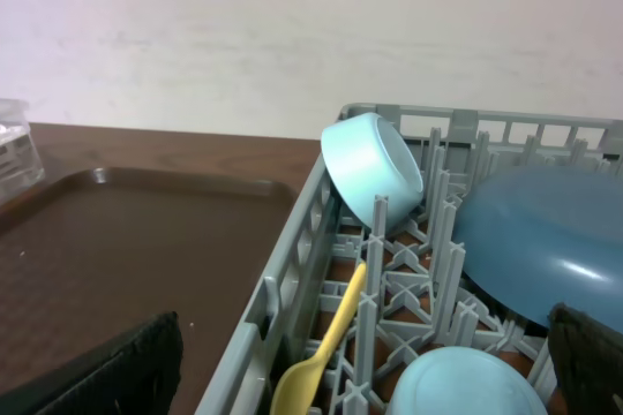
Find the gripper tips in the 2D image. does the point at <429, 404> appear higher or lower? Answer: Lower.
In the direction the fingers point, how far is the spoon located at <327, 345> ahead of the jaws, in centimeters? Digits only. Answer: 11.3
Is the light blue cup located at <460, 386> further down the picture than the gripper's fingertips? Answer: Yes.
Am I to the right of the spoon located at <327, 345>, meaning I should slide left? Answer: Yes.
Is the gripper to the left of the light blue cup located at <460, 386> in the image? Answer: Yes.
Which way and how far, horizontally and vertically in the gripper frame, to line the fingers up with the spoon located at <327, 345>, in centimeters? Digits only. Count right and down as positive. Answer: -2.1, 11.4
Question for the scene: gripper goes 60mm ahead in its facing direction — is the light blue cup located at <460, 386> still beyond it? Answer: No.
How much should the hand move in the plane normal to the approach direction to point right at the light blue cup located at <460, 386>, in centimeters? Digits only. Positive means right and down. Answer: 3.9, 4.9
